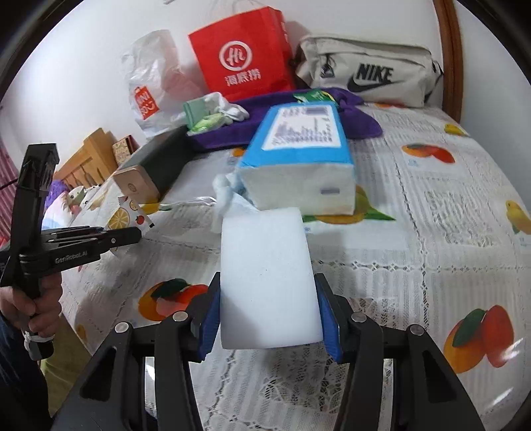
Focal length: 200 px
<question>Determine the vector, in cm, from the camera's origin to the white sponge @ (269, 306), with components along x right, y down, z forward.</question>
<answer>[0.0, 3.9, 9.4]</answer>
